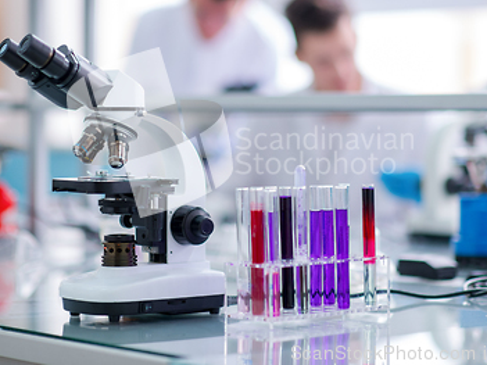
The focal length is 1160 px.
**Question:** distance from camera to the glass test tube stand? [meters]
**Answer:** The camera is 1.35 metres from the glass test tube stand.

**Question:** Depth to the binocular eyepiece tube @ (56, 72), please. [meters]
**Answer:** 1.35 metres from the camera.

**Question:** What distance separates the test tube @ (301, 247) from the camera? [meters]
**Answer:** Its depth is about 1.37 metres.

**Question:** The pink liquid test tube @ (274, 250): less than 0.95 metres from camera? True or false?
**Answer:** false

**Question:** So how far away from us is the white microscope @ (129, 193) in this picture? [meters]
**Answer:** Somewhere near 1.39 metres.

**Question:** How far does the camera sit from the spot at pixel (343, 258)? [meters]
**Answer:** The spot at pixel (343, 258) sits about 1.37 metres away.

